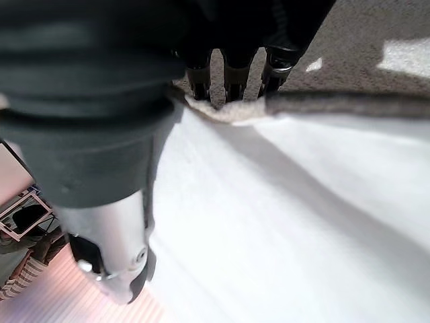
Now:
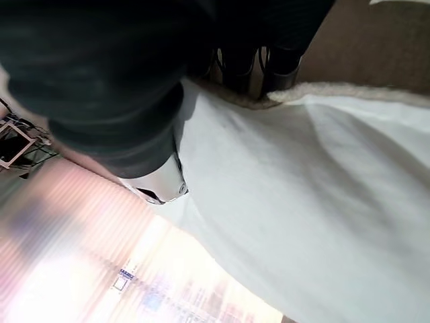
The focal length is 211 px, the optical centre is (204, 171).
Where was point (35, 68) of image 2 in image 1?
on the gripper
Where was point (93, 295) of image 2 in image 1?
out of view
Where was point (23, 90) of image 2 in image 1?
on the gripper
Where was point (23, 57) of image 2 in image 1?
on the gripper
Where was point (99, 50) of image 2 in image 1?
out of view
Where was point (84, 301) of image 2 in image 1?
out of view
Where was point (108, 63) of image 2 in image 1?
out of view
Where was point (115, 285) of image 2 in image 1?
out of view
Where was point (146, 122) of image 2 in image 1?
moved
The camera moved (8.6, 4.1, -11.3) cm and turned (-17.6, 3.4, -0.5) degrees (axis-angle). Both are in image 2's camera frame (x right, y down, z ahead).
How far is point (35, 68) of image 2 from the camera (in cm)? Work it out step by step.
In image 1: it moves with the camera, so can't triangulate
Depth by eye ≈ 6.3 cm
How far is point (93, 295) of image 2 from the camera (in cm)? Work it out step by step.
In image 1: out of view, so can't triangulate
Depth by eye ≈ 149.7 cm
